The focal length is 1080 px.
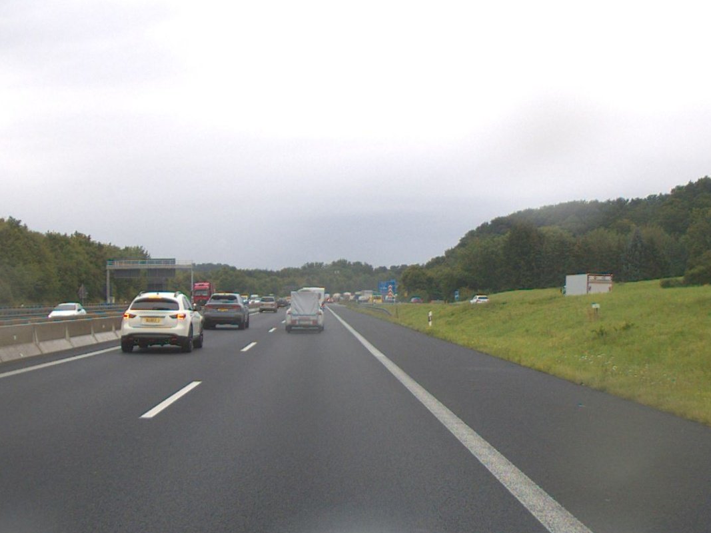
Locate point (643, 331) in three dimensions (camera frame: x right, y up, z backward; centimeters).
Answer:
(846, -182, -3173)

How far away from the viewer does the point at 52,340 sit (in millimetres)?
28706

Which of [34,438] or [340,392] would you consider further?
[340,392]

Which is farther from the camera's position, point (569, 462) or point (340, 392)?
point (340, 392)

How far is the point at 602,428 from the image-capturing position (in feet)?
42.1

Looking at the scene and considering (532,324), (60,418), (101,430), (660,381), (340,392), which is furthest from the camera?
(532,324)

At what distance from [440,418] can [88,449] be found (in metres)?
4.91

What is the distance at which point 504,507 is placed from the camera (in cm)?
793

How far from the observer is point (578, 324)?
3972 centimetres

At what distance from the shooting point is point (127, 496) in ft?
26.9

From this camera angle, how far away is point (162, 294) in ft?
97.4

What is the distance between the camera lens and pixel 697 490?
8710mm

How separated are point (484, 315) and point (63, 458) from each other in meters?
55.1

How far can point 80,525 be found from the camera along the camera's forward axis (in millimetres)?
7153

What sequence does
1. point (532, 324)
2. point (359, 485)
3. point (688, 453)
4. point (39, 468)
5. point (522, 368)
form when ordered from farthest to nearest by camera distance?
1. point (532, 324)
2. point (522, 368)
3. point (688, 453)
4. point (39, 468)
5. point (359, 485)

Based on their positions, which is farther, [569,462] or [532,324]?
[532,324]

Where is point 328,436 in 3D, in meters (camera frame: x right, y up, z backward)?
(-0.30, -1.76, -11.59)

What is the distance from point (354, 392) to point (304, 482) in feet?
28.7

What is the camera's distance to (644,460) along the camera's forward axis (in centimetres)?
1037

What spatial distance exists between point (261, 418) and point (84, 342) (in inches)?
788

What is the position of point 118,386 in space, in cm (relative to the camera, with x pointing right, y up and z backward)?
(-401, -194, -1813)

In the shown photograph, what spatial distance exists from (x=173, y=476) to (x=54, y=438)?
2917 mm

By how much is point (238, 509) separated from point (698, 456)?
5.09m
